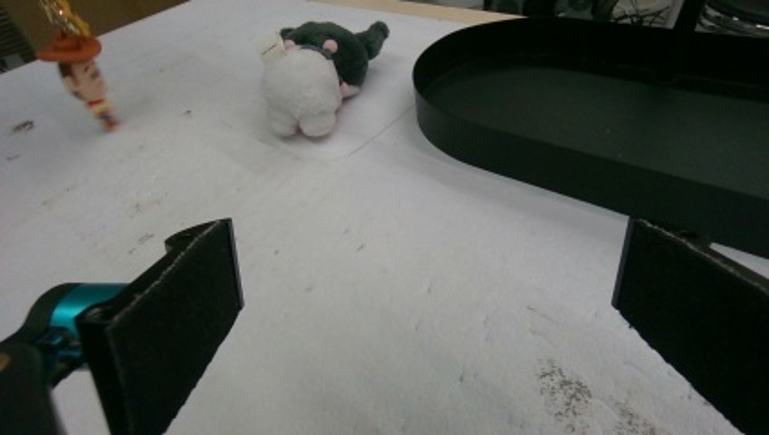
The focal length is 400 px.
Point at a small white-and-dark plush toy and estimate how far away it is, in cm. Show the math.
Position in the image: (300, 78)
Edges: (301, 48), (301, 131)
Size in the image = 131 - 48 = 83 px
Actual size ≈ 5.2 cm
Distance = focal length · actual size / size in the image = 400 · 5.2 / 83 = 25.1 cm
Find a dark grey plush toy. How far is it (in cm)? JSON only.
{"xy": [350, 49], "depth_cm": 28.2}
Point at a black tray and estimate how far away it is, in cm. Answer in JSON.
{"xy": [606, 111], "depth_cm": 25.5}
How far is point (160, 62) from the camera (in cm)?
41.6
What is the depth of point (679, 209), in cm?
17.7
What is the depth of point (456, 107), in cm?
28.1
